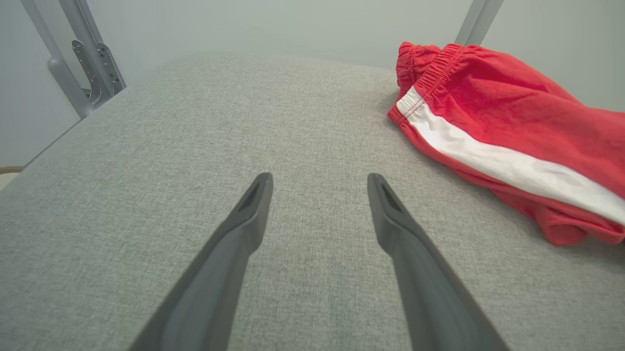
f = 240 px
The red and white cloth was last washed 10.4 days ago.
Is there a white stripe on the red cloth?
Yes, a white stripe runs along the red cloth.
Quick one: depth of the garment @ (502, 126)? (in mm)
186 millimetres.
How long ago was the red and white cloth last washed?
It was last washed 10.4 days ago.
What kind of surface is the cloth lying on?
A grey, fabric-like surface
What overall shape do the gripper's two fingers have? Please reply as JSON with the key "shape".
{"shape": "long and tapered with rounded tips"}
